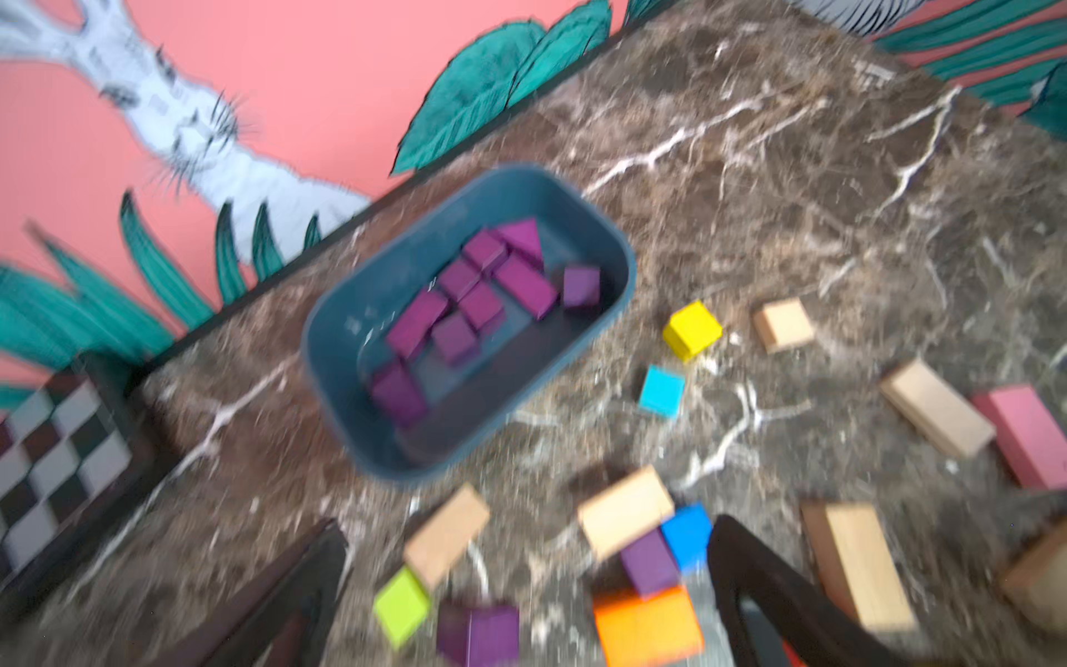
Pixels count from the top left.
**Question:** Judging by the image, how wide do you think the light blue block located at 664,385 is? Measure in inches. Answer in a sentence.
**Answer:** For the light blue block located at 664,385, the width is 1 inch.

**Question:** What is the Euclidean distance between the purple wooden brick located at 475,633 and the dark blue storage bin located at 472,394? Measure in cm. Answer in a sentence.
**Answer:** The dark blue storage bin located at 472,394 lies at a distance from the purple wooden brick located at 475,633 of about 15 centimetres.

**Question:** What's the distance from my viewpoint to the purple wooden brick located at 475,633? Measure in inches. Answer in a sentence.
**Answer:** Looking through the camera, the purple wooden brick located at 475,633 is about 9 inches away.

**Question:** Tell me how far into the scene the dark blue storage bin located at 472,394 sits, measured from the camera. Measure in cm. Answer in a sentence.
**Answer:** From where the picture was taken, the dark blue storage bin located at 472,394 is about 32 centimetres away.

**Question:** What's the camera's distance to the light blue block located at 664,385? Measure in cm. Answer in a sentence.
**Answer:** The light blue block located at 664,385 is at a depth of 29 centimetres.

